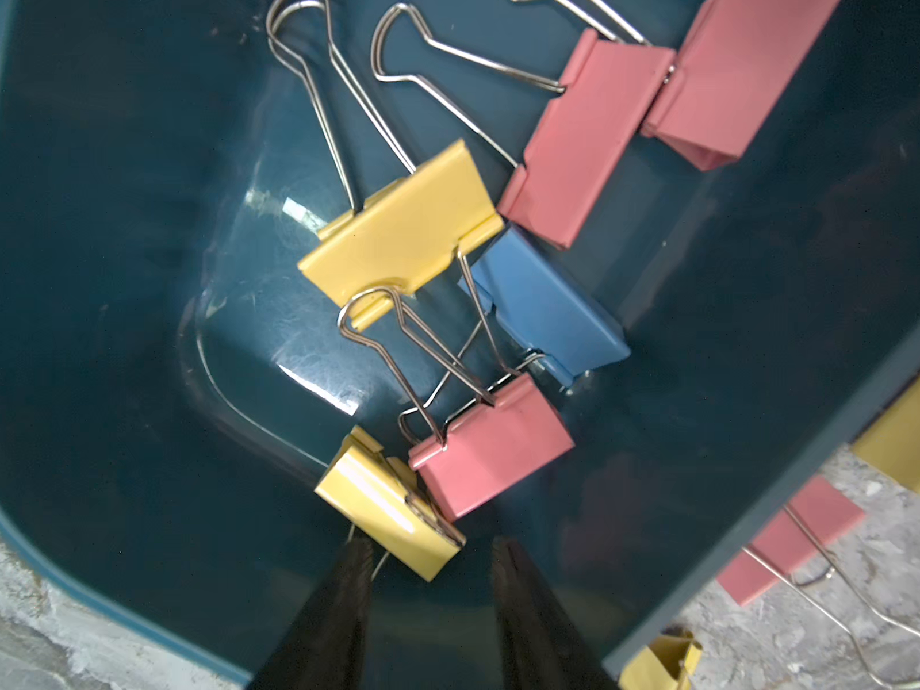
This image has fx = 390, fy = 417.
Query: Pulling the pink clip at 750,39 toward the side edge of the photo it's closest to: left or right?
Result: right
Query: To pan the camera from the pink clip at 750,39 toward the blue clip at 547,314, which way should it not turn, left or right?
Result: right
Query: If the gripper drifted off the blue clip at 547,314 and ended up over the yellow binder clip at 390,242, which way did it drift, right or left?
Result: left
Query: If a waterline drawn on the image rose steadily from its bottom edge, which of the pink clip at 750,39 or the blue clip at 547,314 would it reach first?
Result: the blue clip
